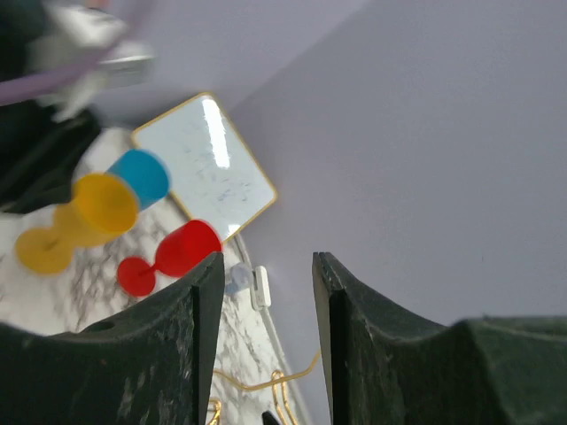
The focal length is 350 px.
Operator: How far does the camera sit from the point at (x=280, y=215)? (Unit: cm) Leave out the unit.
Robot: 86.7
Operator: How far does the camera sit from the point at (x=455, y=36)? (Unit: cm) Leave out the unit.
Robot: 65.8
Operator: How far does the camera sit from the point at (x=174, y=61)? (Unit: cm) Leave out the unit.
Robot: 63.7
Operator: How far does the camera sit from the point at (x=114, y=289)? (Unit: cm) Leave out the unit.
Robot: 55.8
